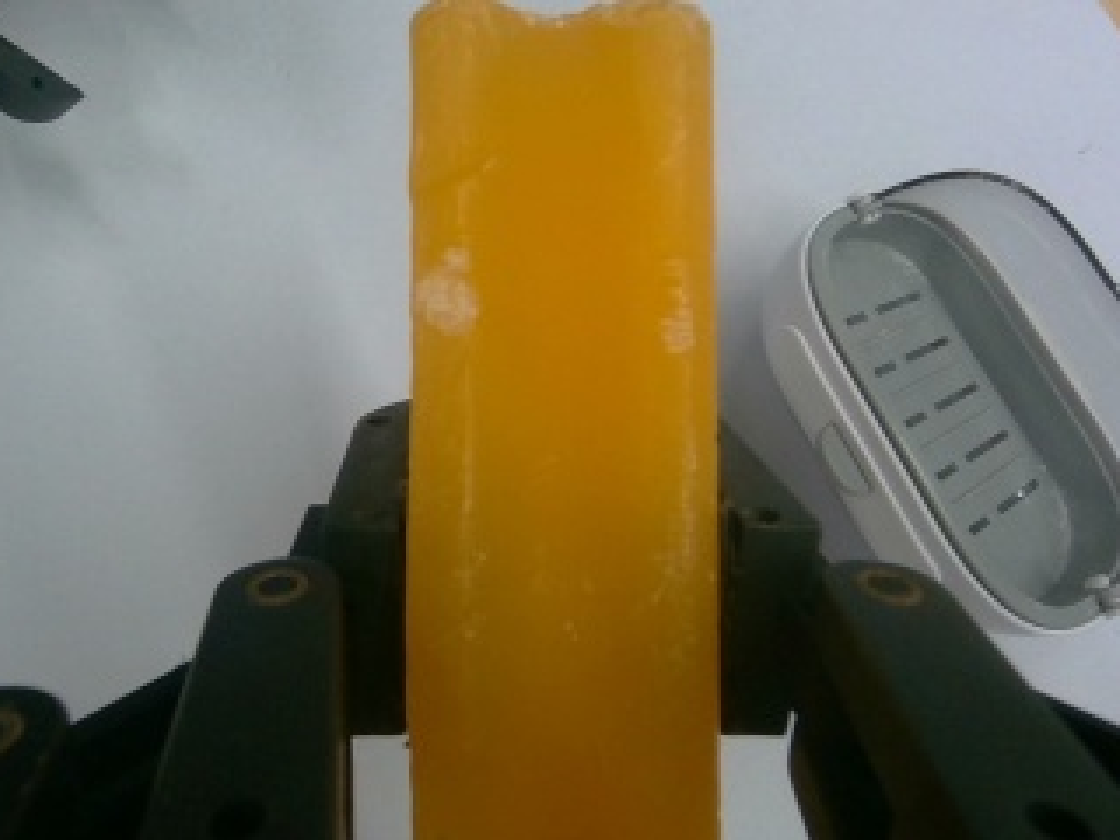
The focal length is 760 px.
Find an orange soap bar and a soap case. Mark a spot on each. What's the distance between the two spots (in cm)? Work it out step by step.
Orange soap bar: pixel (565, 435), depth ≈ 7.3 cm
Soap case: pixel (985, 404), depth ≈ 23.0 cm
Offset across the image ≈ 14.7 cm
Depth offset = 23.0 − 7.3 = 15.7 cm
Distance = √(offset across the image² + depth offset²) = √(14.7² + 15.7²) = 21.5 cm
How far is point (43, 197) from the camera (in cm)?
23.5
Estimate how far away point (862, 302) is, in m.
0.22
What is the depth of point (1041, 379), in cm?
22.5
